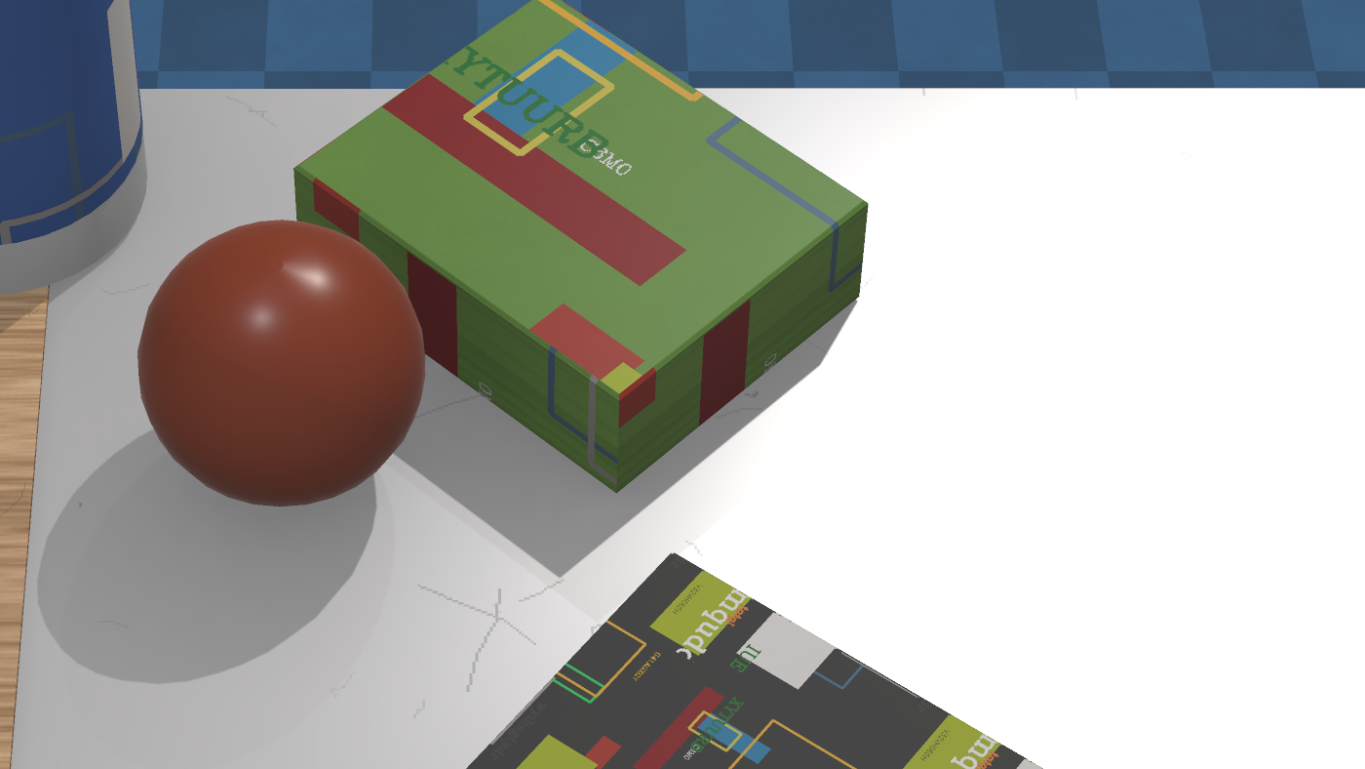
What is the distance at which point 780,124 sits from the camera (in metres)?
0.864

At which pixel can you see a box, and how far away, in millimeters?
[589,235], 798 millimeters

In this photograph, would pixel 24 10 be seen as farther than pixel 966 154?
No

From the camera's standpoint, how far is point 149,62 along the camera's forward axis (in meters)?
1.953

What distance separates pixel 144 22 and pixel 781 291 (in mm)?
1219

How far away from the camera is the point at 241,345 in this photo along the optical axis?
747 millimetres

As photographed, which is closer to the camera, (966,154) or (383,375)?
(383,375)

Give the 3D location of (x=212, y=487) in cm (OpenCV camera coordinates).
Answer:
(-9.3, 2.0, 77.0)

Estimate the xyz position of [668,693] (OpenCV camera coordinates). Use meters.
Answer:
(-0.003, 0.059, 0.747)

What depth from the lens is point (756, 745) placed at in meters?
0.739

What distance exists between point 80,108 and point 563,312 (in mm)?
107

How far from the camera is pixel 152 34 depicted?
6.451 ft

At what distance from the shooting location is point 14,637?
76.1 centimetres

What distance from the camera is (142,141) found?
0.835m

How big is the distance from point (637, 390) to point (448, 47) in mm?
1211

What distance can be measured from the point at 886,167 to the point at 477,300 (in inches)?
4.52

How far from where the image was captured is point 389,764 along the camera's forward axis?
746 mm
